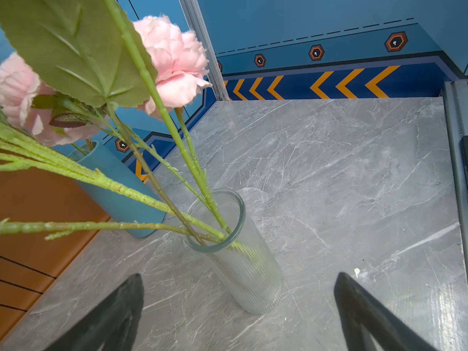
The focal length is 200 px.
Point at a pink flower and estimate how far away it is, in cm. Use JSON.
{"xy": [177, 53], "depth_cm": 13.9}
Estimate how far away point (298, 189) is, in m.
0.431
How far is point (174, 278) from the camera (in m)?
0.383
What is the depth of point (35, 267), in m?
0.464
